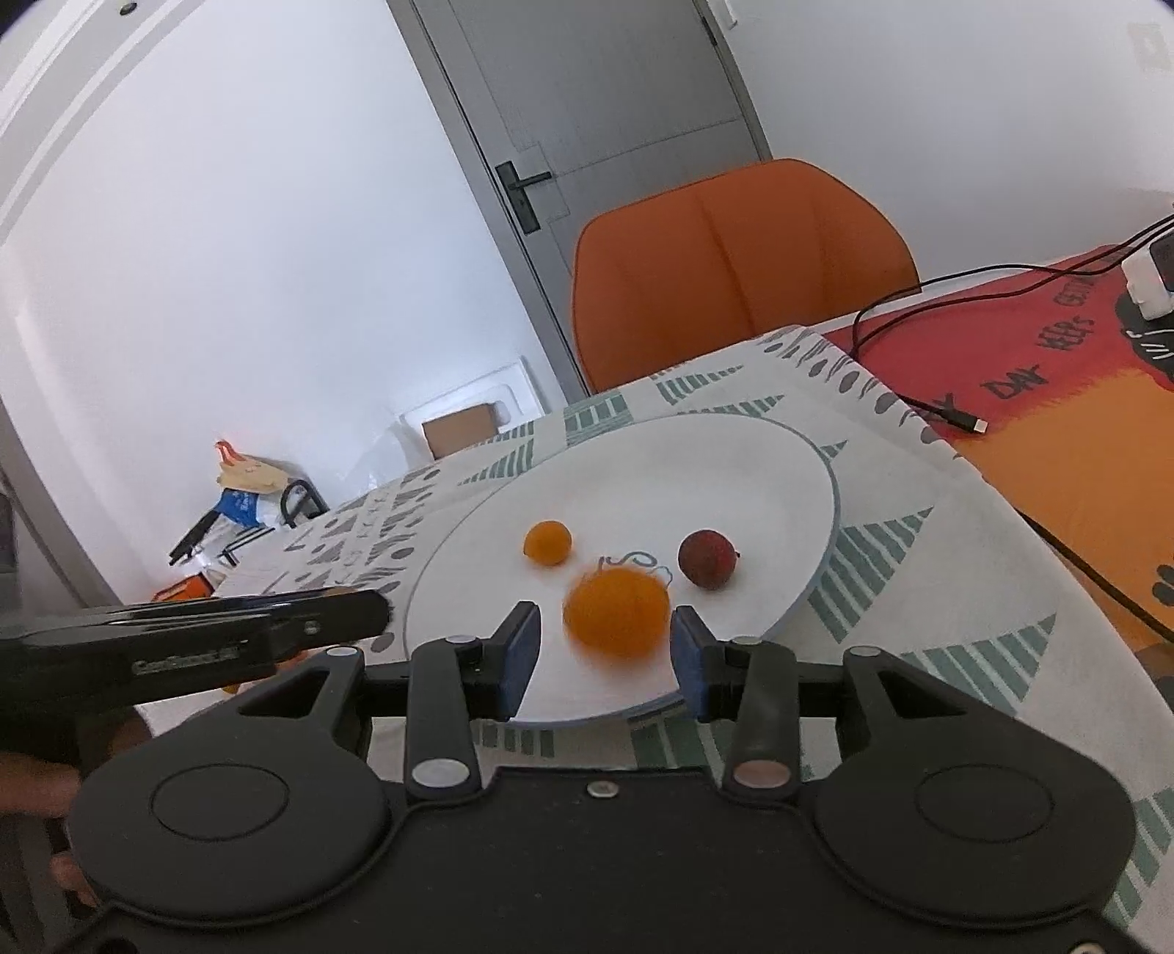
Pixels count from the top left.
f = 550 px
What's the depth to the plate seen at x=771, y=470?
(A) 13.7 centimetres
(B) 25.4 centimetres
(B) 25.4 centimetres

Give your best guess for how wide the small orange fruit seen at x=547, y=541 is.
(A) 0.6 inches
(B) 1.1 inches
(B) 1.1 inches

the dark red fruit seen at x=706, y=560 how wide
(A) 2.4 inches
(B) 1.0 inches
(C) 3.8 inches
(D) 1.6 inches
(B) 1.0 inches

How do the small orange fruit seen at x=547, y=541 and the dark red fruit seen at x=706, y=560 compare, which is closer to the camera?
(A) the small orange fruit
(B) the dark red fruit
(B) the dark red fruit

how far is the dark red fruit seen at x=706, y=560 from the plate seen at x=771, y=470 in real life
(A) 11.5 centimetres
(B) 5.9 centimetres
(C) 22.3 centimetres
(B) 5.9 centimetres

